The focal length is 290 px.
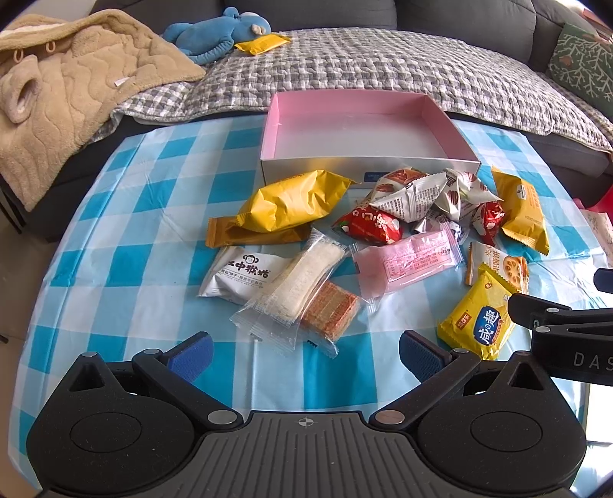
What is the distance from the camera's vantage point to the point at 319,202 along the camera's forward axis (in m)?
0.26

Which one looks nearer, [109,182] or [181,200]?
[181,200]

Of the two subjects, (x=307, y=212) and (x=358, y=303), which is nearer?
(x=358, y=303)

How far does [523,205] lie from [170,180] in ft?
1.44

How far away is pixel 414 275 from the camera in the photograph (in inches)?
8.71

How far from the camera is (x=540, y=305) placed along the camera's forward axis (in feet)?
0.38

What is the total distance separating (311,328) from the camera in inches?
8.34

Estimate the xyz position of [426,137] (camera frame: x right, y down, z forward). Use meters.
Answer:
(0.180, -0.193, 0.376)

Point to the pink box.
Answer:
(276,123)

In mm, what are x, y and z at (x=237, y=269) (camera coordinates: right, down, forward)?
(-62, 4, 248)

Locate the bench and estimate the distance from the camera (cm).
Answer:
(115, 238), 29.9 cm

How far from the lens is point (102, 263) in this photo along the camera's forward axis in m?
0.28

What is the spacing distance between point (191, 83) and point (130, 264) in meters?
0.46

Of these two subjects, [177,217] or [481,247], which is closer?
[481,247]

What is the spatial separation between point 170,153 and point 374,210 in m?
0.33

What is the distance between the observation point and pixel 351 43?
53.4 cm

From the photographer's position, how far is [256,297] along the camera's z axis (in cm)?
22.2

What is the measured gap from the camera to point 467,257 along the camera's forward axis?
0.25m

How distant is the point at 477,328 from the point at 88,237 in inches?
17.80
